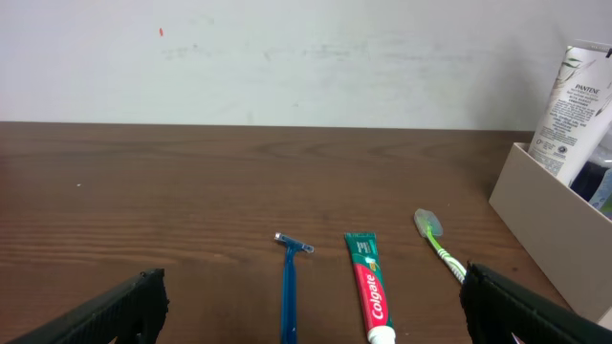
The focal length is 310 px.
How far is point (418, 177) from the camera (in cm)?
48.0
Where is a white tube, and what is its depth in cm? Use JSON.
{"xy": [577, 118], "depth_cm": 31.1}
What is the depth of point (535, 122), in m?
0.649
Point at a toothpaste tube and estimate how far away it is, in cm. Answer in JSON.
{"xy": [360, 240], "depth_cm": 34.1}
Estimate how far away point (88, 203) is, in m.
0.390
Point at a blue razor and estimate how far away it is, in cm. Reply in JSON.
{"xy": [294, 245], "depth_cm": 33.9}
